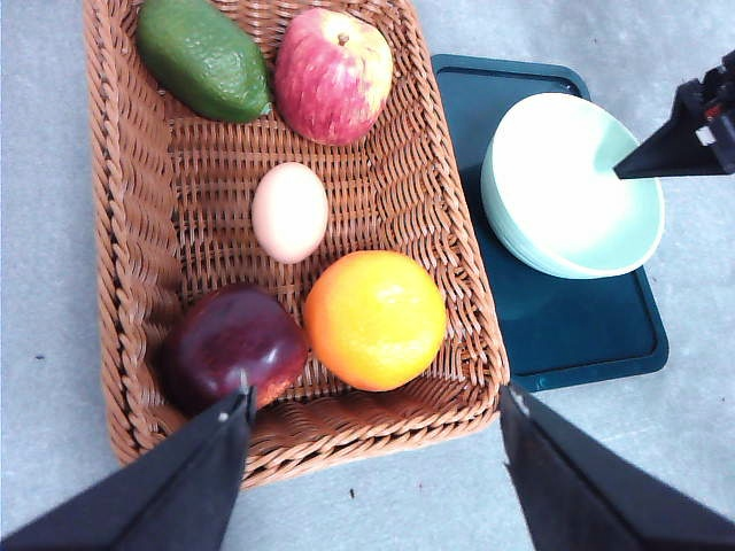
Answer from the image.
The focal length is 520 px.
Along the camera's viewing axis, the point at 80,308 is 28.5 cm out.
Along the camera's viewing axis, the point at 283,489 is 29.1 cm out.
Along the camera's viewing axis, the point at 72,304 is 28.4 cm out.
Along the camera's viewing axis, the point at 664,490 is 8.1 cm out.
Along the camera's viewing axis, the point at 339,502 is 29.9 cm out.
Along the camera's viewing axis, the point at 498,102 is 43.7 cm out.
